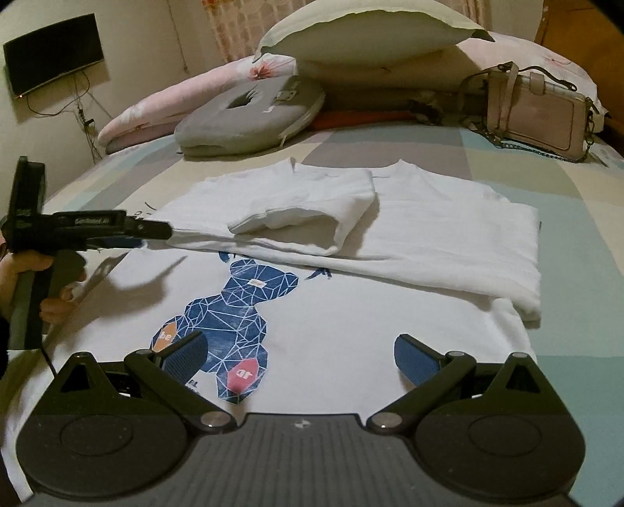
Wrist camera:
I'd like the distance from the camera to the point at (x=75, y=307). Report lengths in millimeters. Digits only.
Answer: 262
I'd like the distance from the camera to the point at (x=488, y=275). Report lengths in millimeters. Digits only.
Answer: 170
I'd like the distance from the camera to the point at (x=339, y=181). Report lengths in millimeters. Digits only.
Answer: 331
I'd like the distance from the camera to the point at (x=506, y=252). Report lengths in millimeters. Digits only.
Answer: 193
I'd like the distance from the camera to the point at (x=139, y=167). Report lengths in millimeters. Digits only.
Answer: 670
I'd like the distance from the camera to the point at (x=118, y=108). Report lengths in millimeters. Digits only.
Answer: 1559
